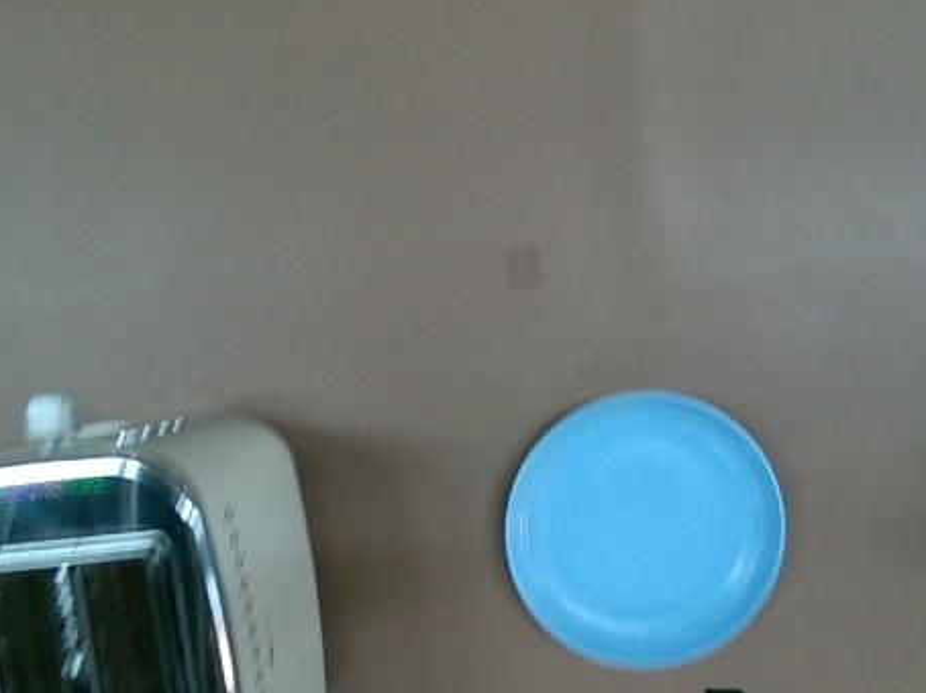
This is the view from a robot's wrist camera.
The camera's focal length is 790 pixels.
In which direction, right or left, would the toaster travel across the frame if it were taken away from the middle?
Left
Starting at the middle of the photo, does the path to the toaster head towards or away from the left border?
Towards
